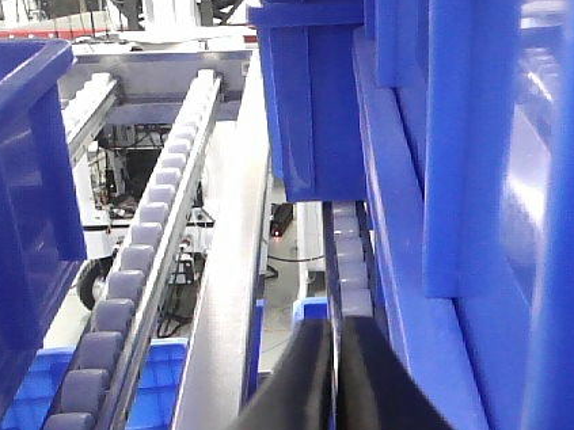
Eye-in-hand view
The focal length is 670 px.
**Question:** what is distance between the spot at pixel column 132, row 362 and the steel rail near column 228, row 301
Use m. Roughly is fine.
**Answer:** Around 0.07 m.

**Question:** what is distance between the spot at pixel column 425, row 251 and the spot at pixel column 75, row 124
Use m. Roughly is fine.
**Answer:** Around 0.72 m.

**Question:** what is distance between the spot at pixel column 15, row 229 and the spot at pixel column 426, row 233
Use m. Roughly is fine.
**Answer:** Around 0.28 m.

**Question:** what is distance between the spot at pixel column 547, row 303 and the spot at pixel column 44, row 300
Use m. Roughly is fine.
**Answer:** Around 0.42 m.

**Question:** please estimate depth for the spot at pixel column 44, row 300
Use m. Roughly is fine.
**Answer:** Approximately 0.46 m.

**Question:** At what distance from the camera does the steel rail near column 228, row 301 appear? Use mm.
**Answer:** The steel rail near column 228, row 301 sits about 453 mm away.

